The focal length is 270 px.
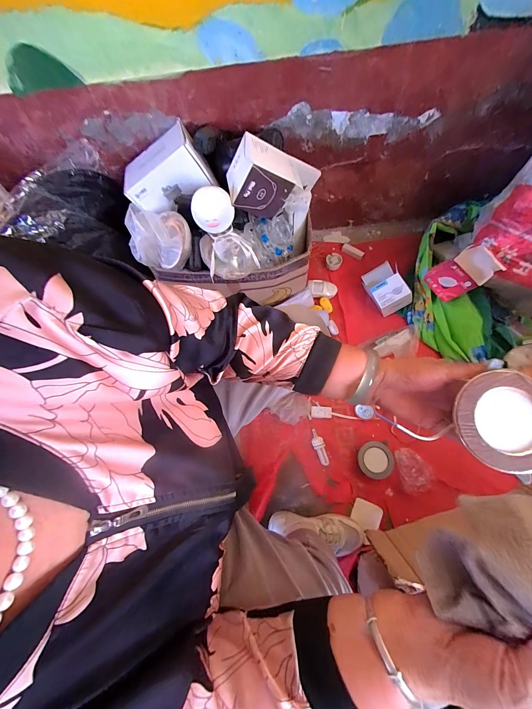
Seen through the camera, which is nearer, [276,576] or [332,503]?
[276,576]

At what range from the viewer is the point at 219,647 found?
262mm

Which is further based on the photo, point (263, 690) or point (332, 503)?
point (332, 503)

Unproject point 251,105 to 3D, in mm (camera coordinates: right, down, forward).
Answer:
(-36, -608, 664)

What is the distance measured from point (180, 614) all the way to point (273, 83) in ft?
3.032

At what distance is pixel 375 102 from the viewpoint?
66.1 centimetres

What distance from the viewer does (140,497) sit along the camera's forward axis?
209 mm

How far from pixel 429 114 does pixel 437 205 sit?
333 millimetres

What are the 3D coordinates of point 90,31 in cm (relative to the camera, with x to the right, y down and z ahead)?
(-34.8, -64.0, 54.0)

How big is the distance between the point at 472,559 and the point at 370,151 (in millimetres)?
953

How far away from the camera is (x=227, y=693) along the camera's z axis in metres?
0.234

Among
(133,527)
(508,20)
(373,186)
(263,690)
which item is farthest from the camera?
(373,186)

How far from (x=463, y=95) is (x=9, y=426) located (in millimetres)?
1068

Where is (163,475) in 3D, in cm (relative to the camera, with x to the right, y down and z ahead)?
(-8.4, 10.0, 22.5)

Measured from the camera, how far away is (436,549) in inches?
9.24

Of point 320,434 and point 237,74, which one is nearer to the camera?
point 237,74

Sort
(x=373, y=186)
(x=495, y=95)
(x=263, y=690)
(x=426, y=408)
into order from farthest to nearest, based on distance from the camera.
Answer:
(x=373, y=186), (x=495, y=95), (x=426, y=408), (x=263, y=690)

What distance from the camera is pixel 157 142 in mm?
706

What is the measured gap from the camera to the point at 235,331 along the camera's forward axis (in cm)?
33.1

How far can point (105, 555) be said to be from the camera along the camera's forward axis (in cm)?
18.2

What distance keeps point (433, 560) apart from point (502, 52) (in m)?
1.007

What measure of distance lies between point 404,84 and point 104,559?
0.983 meters

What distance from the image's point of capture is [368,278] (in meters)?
0.915
